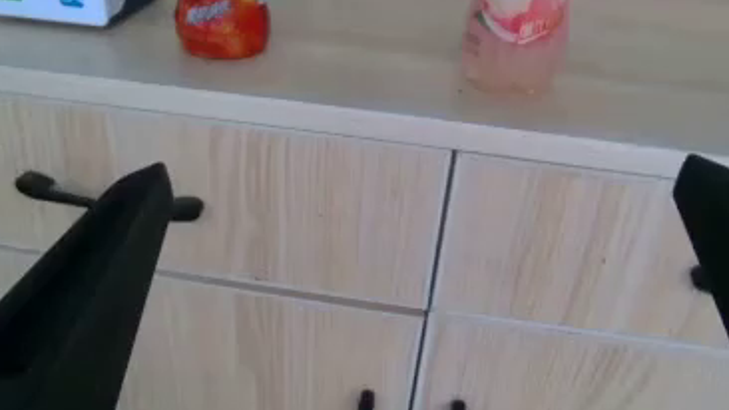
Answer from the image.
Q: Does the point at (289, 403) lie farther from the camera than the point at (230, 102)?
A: yep
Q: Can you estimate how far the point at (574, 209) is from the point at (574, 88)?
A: ~86 mm
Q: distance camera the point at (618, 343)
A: ~459 mm
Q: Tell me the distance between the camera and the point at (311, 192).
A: ~412 mm
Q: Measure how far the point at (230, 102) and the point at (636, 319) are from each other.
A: ~309 mm
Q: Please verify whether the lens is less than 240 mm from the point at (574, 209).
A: nope
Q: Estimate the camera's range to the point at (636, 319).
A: ~447 mm
